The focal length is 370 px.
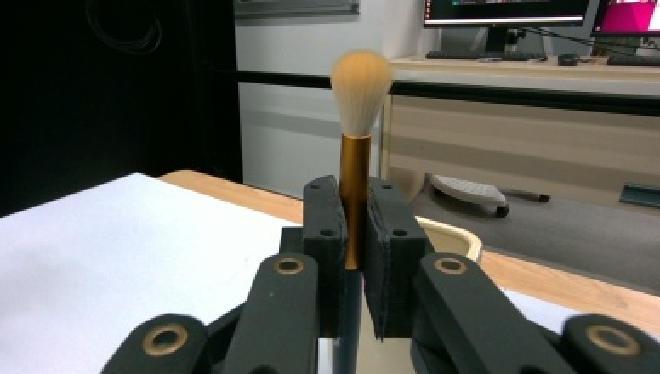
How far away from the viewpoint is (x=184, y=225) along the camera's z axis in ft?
1.573

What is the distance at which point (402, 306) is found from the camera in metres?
0.083

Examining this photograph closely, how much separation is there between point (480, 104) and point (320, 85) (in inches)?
21.86

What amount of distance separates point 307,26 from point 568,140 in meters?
1.038

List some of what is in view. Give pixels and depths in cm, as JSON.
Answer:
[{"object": "cup", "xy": [451, 235], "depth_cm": 25.3}, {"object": "brush", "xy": [359, 135], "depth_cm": 9.3}]

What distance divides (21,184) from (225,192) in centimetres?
103.8

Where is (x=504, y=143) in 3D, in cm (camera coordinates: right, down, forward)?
(60.3, -15.0, 129.8)

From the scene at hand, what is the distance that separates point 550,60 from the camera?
4.446ft

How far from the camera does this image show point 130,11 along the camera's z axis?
4.520 ft

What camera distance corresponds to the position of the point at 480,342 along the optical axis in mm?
53

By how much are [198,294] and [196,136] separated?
55.10 inches

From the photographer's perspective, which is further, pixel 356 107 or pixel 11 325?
pixel 11 325

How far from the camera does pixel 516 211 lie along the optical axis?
1846 mm

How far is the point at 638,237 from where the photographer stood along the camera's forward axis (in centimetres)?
162.7

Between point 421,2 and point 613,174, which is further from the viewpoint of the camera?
point 421,2

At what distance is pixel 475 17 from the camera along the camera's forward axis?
60.69 inches

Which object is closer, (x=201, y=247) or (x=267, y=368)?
(x=267, y=368)

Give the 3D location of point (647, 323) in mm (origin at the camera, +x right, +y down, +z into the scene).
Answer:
(287, 124, 344)
